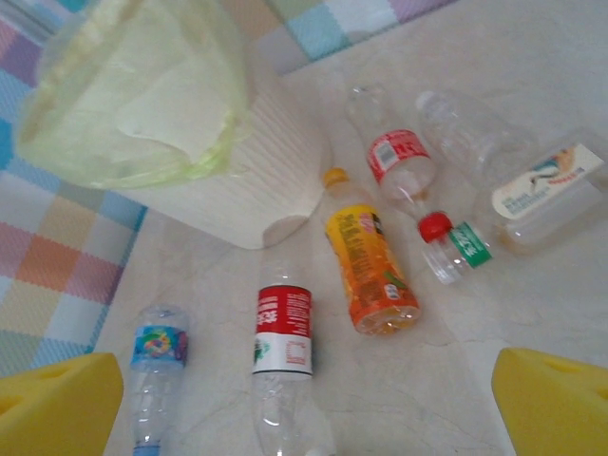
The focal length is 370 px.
<question>Checking: how far is the red label at (404, 157) from the white label at (541, 186)?</question>
<answer>13.0 cm</answer>
<question>checking depth order, the red label at (404, 157) or the white label at (541, 186) nearer the camera?</question>
<answer>the white label</answer>
<question>Depth of pixel (143, 180) minus depth of pixel (519, 409)?</question>
<answer>28.3 cm</answer>
<question>How far does the camera sit from the red cap at (435, 226)?</question>
<answer>34.7 cm</answer>
<question>How far apart, point to point, are the red cap at (435, 226) and pixel (250, 122)?</question>
<answer>20.9 cm</answer>
<question>Please tell me the depth of pixel (541, 242) as seen from the camera.</question>
<answer>32.6 cm</answer>
<question>Which is the more distant of pixel (250, 122) and pixel (475, 434)?</question>
<answer>pixel (250, 122)</answer>
<question>Which is the closer of the two, pixel (601, 281) or pixel (217, 207)?</question>
<answer>pixel (601, 281)</answer>
